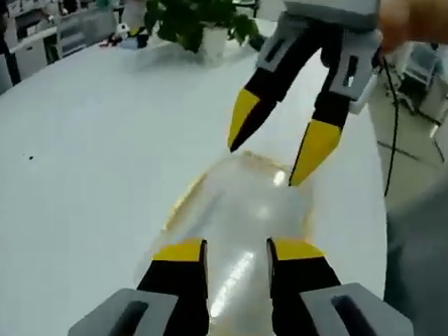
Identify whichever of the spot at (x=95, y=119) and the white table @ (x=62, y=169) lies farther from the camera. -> Ranking the spot at (x=95, y=119) and the white table @ (x=62, y=169) by depth, the farther comes out as the spot at (x=95, y=119).
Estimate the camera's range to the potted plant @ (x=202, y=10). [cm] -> The potted plant @ (x=202, y=10) appears at a camera distance of 47.6 centimeters.
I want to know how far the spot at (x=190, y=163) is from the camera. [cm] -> The spot at (x=190, y=163) lies at roughly 31.6 centimeters from the camera.
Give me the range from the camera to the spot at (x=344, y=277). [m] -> The camera is separated from the spot at (x=344, y=277) by 0.201 meters.
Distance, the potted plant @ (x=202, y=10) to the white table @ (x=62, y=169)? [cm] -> From the potted plant @ (x=202, y=10) to the white table @ (x=62, y=169) it is 52.4 centimeters.
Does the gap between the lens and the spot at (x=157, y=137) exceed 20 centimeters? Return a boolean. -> True
